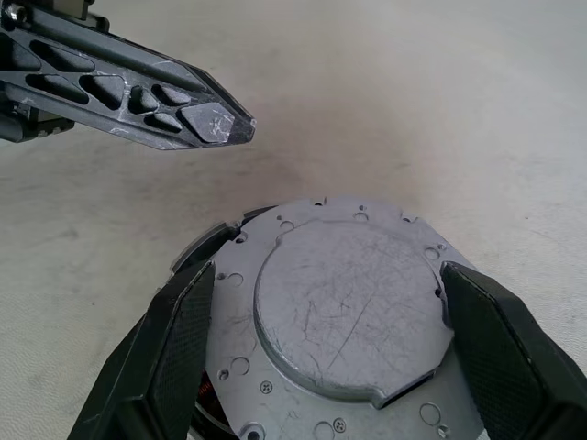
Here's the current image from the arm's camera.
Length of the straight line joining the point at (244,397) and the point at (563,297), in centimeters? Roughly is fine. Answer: 13 centimeters
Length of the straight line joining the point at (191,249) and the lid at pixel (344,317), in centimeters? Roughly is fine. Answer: 5 centimeters
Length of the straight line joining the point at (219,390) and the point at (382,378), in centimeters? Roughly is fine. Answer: 4 centimeters
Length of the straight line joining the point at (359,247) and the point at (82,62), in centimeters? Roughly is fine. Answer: 9 centimeters
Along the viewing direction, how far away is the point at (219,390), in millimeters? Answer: 82 millimeters
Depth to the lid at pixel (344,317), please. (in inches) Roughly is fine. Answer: 4 inches
